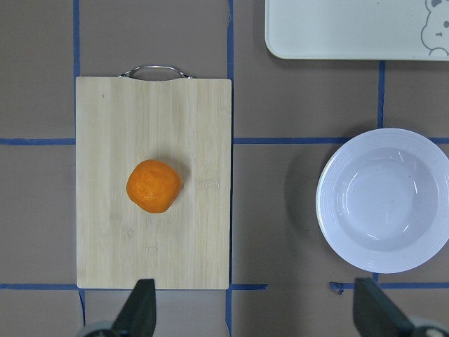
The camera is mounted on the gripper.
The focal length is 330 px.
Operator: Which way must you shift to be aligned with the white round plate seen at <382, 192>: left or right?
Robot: right
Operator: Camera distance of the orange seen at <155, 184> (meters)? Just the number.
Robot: 0.441
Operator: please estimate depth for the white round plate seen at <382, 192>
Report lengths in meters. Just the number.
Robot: 0.526
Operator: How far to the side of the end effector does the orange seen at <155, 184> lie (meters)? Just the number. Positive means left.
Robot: +0.111
